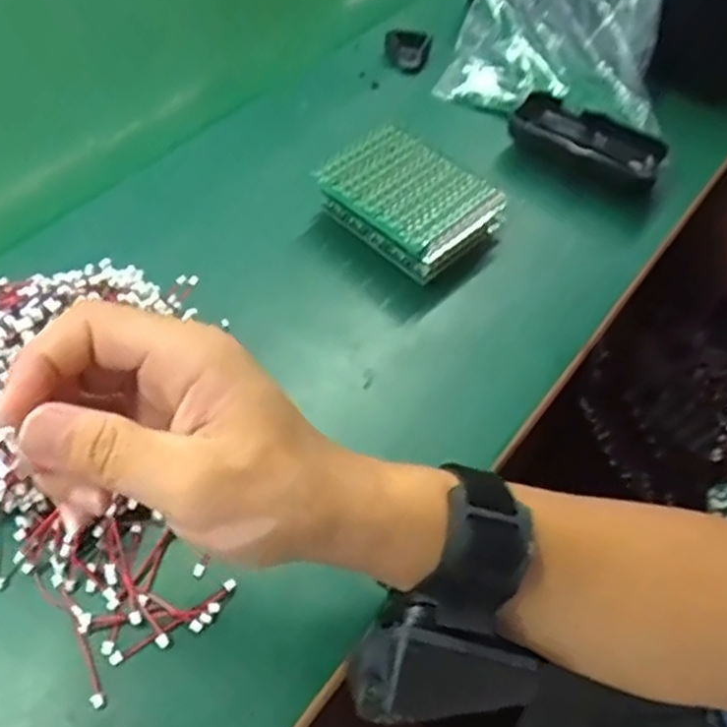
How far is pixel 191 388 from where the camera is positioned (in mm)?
235

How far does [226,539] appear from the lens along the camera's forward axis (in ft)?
0.742

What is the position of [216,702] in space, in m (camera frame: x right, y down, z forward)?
(-0.061, 0.142, 0.307)

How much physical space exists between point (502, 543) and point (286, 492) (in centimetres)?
8.5

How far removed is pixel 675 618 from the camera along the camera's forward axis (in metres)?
0.305

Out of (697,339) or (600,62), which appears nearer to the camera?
(600,62)

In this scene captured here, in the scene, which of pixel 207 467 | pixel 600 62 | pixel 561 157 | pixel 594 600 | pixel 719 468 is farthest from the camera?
pixel 719 468

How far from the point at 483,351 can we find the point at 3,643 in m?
0.289

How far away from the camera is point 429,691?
0.250 meters

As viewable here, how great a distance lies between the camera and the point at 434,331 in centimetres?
43.7

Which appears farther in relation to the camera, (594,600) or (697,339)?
(697,339)

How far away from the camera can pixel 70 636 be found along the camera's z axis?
0.308m

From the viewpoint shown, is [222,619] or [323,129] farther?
[323,129]

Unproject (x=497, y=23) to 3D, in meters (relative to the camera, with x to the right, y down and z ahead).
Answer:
(0.107, -0.273, 0.591)

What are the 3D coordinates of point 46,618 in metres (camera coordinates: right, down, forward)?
(-0.134, 0.108, 0.311)

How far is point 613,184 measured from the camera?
1.666 ft

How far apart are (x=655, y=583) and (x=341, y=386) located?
0.595ft

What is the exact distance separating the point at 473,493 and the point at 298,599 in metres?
0.106

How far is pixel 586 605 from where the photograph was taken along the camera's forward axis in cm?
29.7

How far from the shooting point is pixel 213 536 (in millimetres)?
225

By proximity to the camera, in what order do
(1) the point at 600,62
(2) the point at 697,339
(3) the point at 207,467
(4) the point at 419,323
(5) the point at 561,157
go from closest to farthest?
(3) the point at 207,467
(4) the point at 419,323
(5) the point at 561,157
(1) the point at 600,62
(2) the point at 697,339

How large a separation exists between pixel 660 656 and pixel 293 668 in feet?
0.511

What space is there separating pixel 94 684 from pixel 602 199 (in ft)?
1.381
